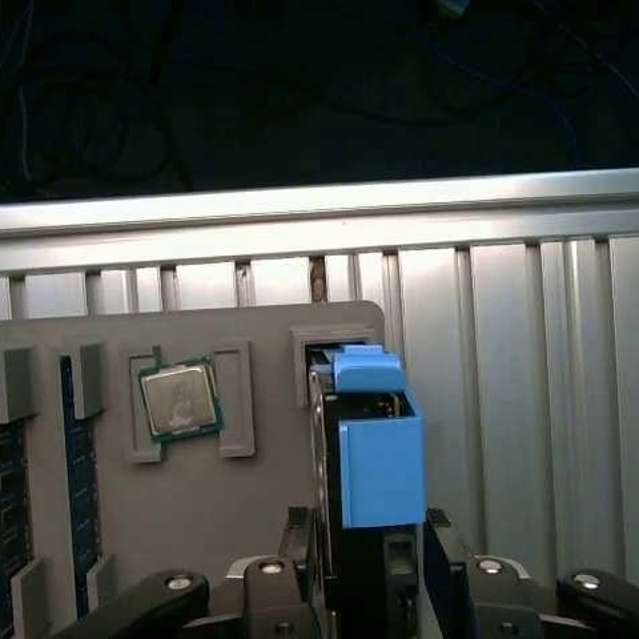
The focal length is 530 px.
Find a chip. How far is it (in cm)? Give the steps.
Location: (180, 396)
Edges: (174, 364), (188, 436)
Span in the image = sqrt((188 - 174)^2 + (436 - 364)^2) = 73 px
Physical span: about 3.7 cm
Distance = focal length * physical span / span in the image = 530 * 3.7 / 73 = 26.9 cm
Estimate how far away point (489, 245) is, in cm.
29.0
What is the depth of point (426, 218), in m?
0.288
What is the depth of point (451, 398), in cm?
29.0
